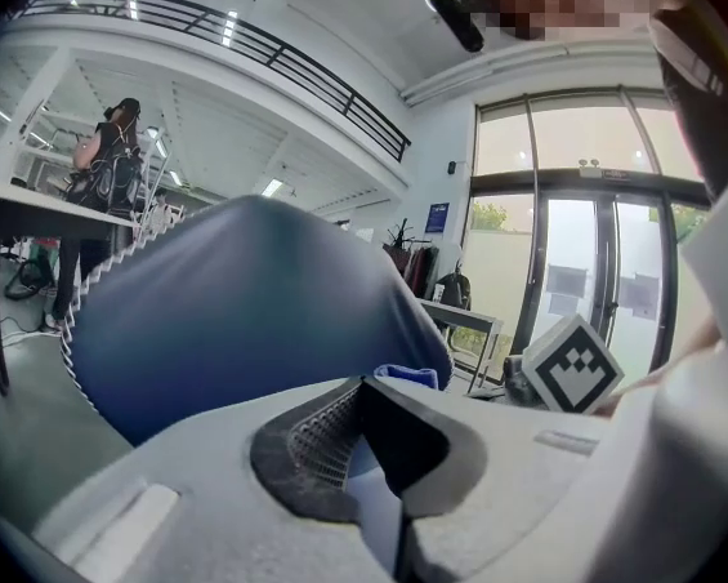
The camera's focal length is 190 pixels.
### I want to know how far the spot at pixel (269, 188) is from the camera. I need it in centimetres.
365.3 cm

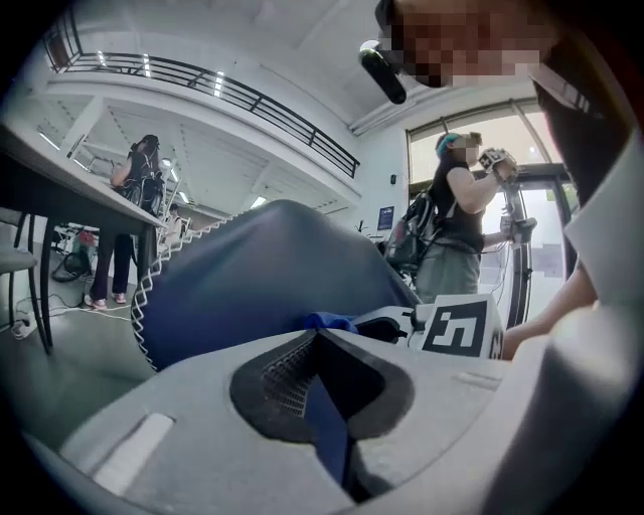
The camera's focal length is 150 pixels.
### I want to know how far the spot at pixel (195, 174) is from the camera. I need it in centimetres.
328.7 cm

